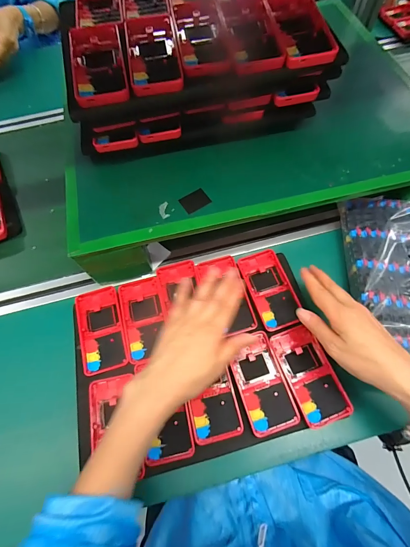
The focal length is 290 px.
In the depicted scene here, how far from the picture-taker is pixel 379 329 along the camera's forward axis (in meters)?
0.33

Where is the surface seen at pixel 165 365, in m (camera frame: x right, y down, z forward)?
(-0.043, 0.101, 0.321)

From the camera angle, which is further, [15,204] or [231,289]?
[15,204]

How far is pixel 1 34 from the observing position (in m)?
0.73

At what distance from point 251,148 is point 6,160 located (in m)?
0.54

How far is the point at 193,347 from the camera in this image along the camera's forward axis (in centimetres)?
33.0

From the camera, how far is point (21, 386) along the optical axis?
87.3cm

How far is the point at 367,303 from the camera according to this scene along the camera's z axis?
0.40 metres

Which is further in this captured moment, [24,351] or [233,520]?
[24,351]

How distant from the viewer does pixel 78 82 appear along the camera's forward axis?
1.144 feet

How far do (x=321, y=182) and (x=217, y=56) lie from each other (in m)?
0.21

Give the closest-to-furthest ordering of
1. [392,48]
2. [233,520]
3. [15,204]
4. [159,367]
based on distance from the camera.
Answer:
1. [159,367]
2. [233,520]
3. [15,204]
4. [392,48]

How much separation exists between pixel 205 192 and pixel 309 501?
0.42 meters

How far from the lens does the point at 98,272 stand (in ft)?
1.45

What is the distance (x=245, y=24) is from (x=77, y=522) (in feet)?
1.92

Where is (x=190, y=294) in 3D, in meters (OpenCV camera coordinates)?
(-0.019, 0.027, 0.378)

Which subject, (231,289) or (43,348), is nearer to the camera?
(231,289)

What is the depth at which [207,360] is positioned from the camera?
32.3 cm

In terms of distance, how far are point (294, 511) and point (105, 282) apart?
15.83 inches

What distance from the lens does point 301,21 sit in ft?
1.24

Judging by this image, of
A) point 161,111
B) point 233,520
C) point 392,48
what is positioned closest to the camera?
point 233,520

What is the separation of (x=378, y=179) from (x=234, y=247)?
0.772 ft

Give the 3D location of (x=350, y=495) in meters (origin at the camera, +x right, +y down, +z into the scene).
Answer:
(0.185, 0.283, 0.374)
